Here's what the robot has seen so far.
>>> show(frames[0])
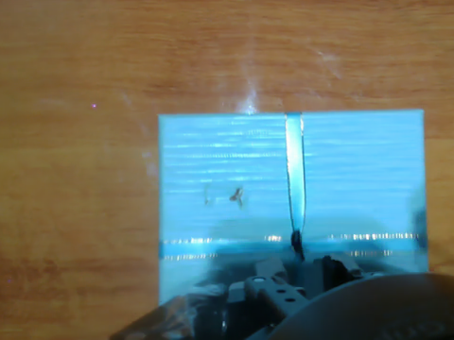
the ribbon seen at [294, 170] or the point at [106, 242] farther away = The point at [106, 242]
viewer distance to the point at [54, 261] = 31.9 cm
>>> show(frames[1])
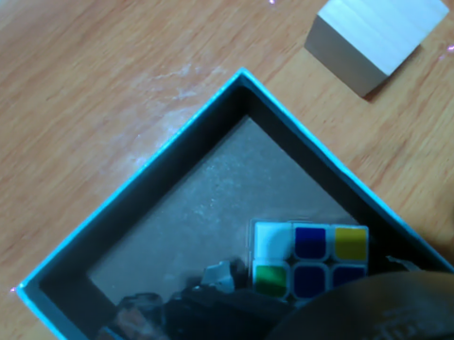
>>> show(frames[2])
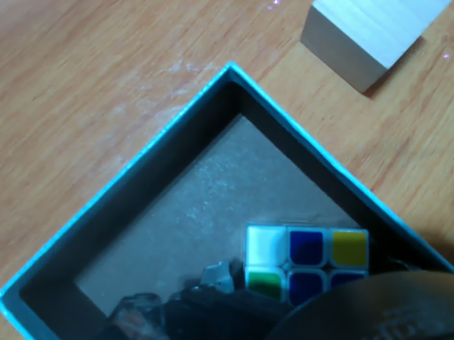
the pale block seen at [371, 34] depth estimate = 20.9 cm
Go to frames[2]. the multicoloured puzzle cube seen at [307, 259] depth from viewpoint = 18.5 cm
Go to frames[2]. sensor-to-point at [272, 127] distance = 24.0 cm
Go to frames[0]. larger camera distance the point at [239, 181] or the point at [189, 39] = The point at [189, 39]
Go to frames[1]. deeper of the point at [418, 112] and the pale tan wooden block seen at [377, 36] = The point at [418, 112]
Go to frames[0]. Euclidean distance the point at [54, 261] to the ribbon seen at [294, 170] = 19.6 cm
